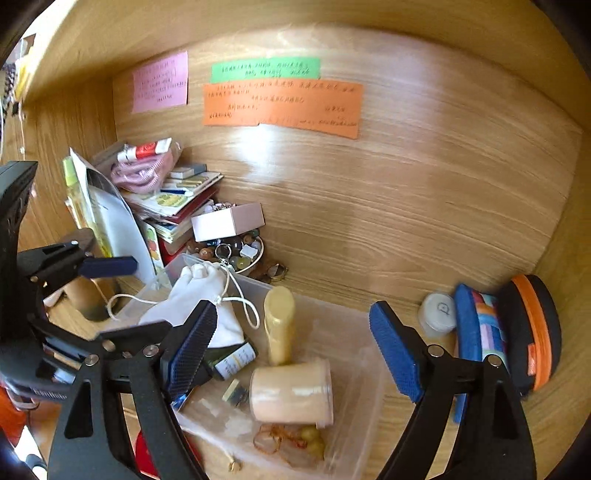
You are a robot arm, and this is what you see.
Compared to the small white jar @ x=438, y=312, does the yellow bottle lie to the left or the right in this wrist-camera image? left
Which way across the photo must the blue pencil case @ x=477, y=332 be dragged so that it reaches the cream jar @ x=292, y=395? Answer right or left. left
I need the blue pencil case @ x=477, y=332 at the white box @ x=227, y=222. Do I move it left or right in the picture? left
